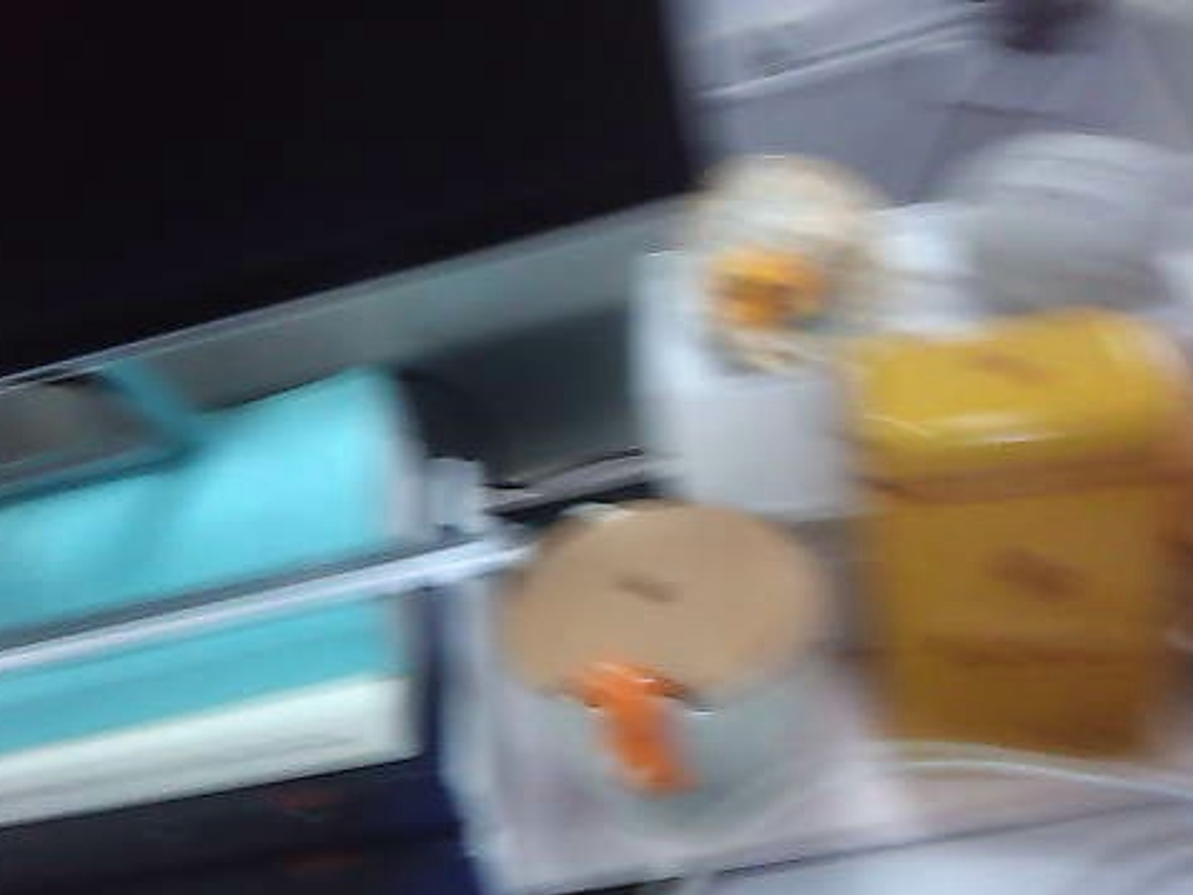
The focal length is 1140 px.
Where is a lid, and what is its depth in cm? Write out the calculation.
Pixel: (703, 595)
Opposite edges: (507, 595), (821, 600)
Size in the image = √((821 − 507)² + (600 − 595)²) = 314 px
Real size ≈ 10.6 cm
Depth = focal length × real size / size in the image = 1140 × 10.6 / 314 = 38.5 cm
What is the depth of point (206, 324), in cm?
40.6
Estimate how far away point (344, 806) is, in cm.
39.5
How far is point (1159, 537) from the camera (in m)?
0.326
